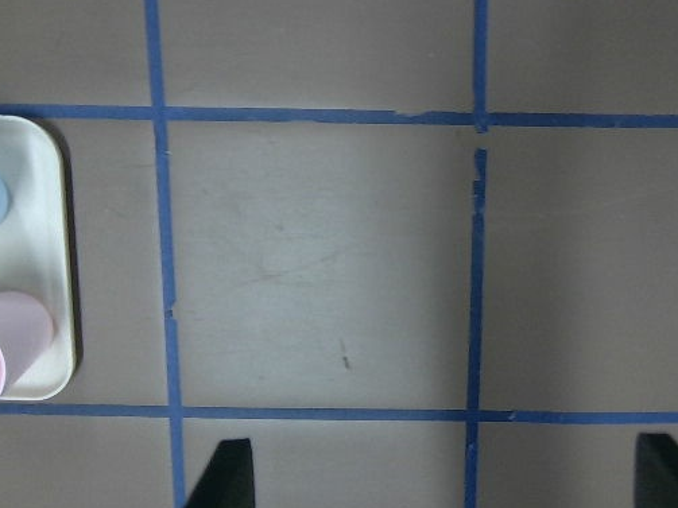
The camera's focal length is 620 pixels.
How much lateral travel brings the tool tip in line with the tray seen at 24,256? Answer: 29.9 cm to the left.
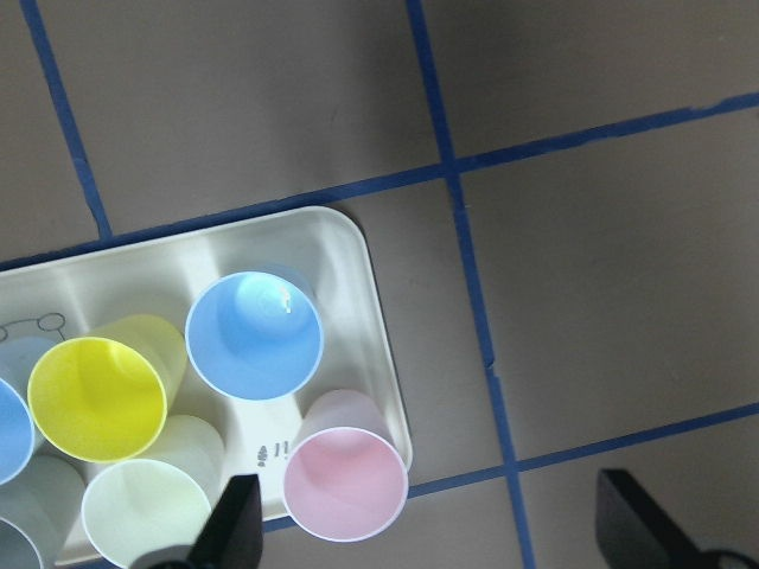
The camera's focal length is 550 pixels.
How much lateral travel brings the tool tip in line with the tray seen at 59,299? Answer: 23.6 cm to the left.
